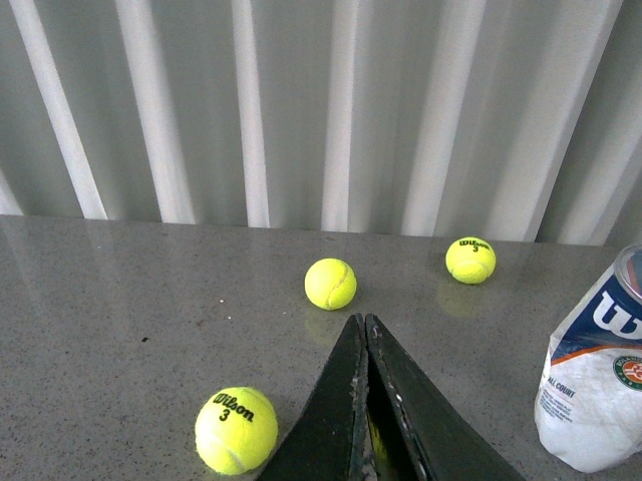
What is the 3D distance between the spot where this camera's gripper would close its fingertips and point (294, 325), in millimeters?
410

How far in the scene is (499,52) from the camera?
0.564m

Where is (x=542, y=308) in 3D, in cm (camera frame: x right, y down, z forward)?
(31.1, 8.6, 55.7)

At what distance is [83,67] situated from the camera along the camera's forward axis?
0.587 metres

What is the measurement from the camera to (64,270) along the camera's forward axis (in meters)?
0.581

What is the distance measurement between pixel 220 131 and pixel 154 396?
1.364 ft

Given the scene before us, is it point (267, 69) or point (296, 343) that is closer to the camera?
point (296, 343)

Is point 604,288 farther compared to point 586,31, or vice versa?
point 586,31

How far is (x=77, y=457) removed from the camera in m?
0.343

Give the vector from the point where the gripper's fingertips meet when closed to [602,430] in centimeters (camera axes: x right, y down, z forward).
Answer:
(22.0, 12.8, 22.0)

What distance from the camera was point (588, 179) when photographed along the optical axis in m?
0.661

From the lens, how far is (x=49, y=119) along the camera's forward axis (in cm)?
63.3

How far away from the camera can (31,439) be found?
35.5 cm

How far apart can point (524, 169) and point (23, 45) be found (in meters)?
0.781

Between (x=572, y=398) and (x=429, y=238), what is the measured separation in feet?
1.347

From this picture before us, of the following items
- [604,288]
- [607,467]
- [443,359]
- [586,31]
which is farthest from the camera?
[586,31]

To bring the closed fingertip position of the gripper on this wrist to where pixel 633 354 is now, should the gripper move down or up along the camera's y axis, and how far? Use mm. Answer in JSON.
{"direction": "down", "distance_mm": 57}

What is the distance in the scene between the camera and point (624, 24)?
1.781ft

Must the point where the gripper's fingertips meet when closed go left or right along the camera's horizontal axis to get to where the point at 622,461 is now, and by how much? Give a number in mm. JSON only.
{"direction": "right", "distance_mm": 245}

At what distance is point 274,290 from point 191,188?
257mm

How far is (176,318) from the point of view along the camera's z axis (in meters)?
0.502

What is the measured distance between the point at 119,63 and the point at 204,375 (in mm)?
471

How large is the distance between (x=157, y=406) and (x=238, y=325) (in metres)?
0.134

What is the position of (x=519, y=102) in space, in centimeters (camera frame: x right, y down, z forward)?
(30.4, -22.0, 60.8)

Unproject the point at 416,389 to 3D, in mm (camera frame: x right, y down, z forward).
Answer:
(17, 26, 72)

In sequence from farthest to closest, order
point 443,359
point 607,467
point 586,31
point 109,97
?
1. point 109,97
2. point 586,31
3. point 443,359
4. point 607,467

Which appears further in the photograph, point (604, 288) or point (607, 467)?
point (607, 467)
